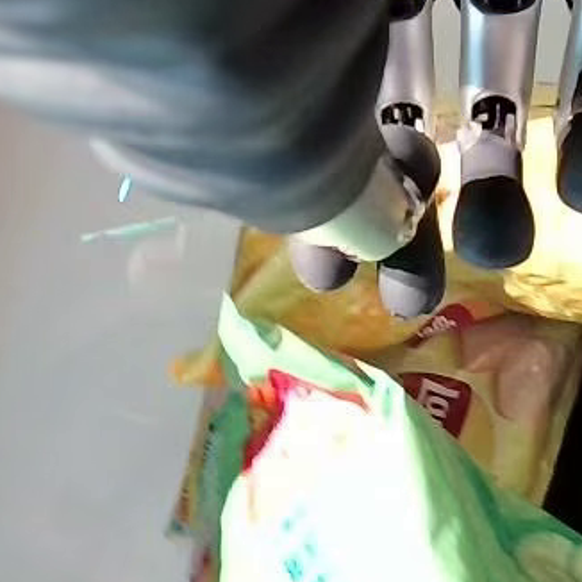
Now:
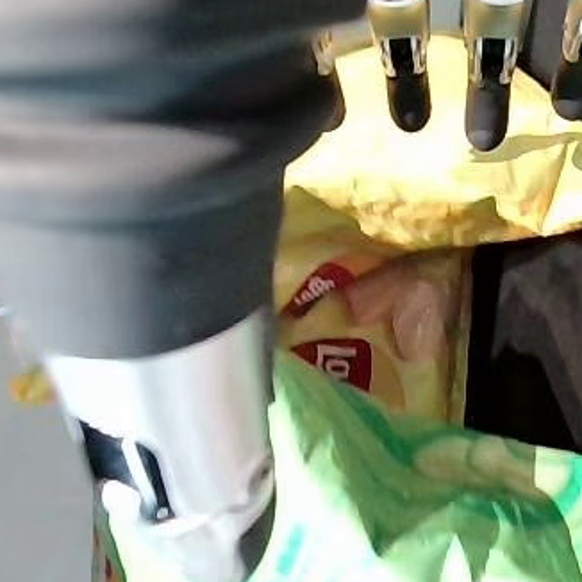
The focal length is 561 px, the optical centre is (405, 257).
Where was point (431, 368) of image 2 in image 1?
[527, 433]
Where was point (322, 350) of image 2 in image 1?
[426, 385]
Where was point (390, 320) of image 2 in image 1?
[497, 371]
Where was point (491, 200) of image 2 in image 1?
out of view
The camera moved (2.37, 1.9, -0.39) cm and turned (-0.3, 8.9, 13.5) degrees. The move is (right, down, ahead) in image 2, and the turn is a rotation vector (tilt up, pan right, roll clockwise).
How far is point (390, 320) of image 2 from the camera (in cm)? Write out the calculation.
Match in image 1: (497, 371)
Lens distortion: small
Corrected for the turn = (497, 371) rotated by (0.3, -8.9, -13.5) degrees = (433, 352)
Shift in x = 433 − 390 = 43 px
Pixels from centre = 433 − 405 = 28 px
Depth = (focal length × move right − pixels from centre × move ahead) ÷ shift = (561 × 2.37 − 28 × (-0.39)) ÷ 43 = (1329.57 − (-10.92)) ÷ 43 = 1340.49 ÷ 43 = 31.2 cm
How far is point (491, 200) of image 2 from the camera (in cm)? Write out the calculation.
Match in image 1: out of view, so can't triangulate
Depth by eye ≈ 21.6 cm
